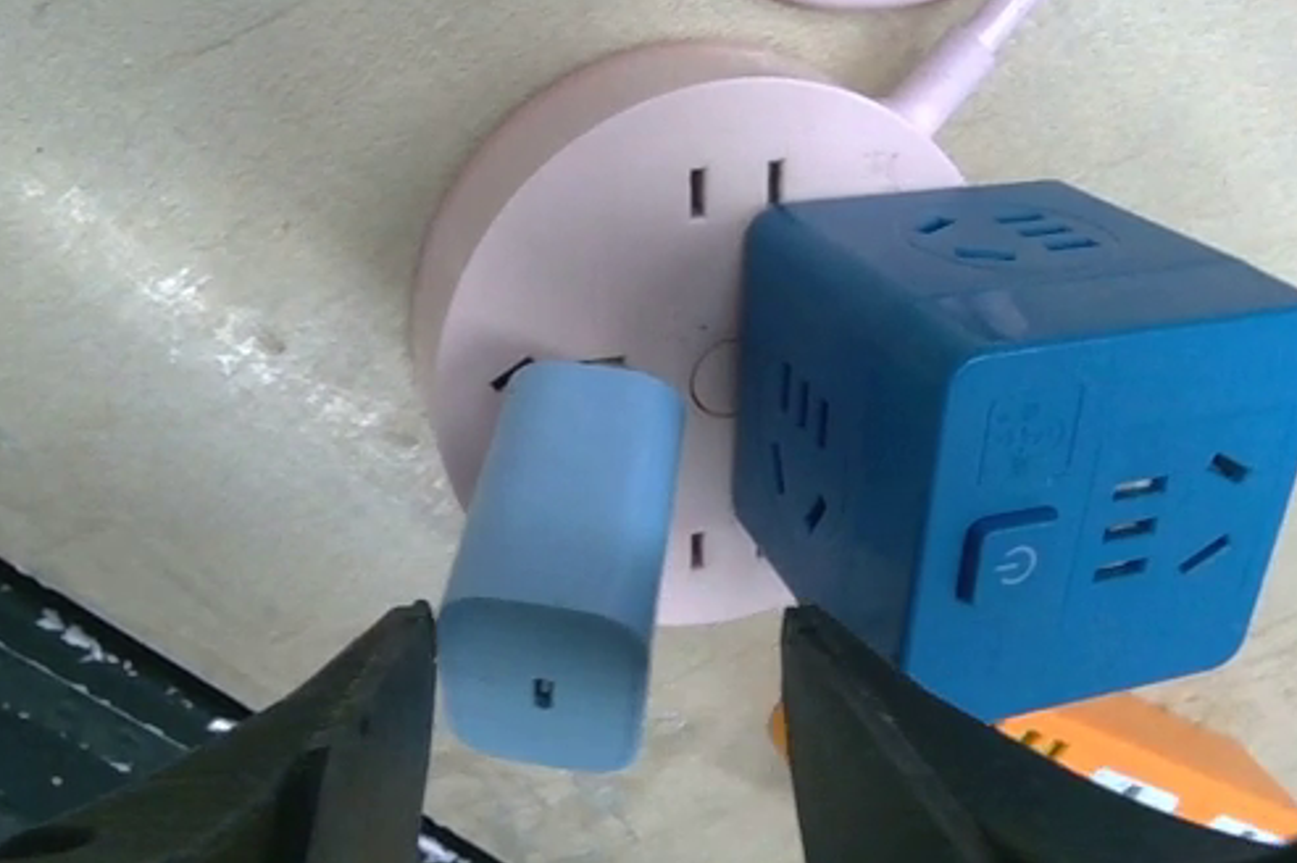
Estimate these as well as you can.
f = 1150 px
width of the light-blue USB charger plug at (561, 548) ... 2.6 centimetres.
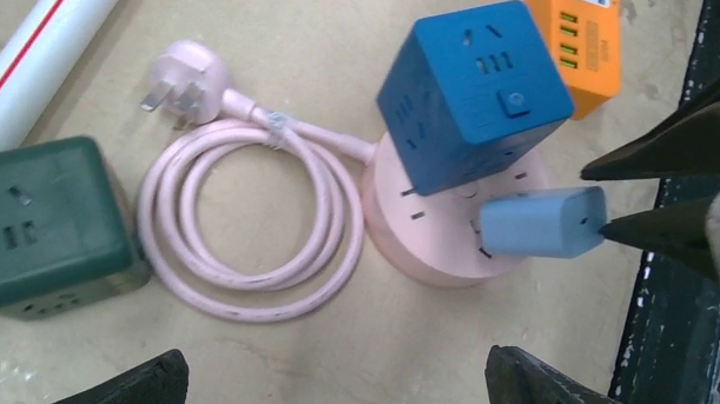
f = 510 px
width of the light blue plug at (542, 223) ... 2.8 centimetres.
